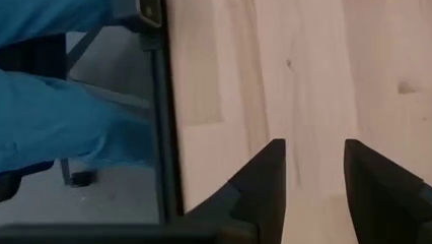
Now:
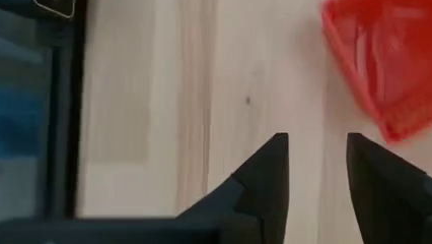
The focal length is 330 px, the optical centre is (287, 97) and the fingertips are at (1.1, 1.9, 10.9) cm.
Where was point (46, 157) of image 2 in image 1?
[156, 135]
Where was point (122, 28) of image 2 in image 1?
[192, 29]
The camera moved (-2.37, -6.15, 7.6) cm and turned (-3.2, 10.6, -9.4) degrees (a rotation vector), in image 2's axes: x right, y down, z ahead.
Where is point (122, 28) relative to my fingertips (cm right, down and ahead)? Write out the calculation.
Match in image 1: (192, 29)
Lens distortion: small
With the camera's turn undone = (192, 29) rotated by (3.2, -10.6, 9.4) degrees = (135, -17)
Shift in y = -17 - 28 = -45 px
Pixels from centre = -17 - 97 = -114 px
Depth = (focal length * move down - pixels from centre * move ahead) / shift = (330 * (-6.15) - (-114) * 7.6) / (-45) = (-2029.5 - (-866.4)) / (-45) = -1163.1 / (-45) = 25.8 cm
Right of the camera ~ -13.1 cm
Down from the camera ~ -5.4 cm
From the fingertips = (right, down, depth) - fingertips = (-13.1, -5.4, 25.8) - (1.1, 1.9, 10.9) = (-14.2, -7.3, 14.9) cm
Between the fingers? no
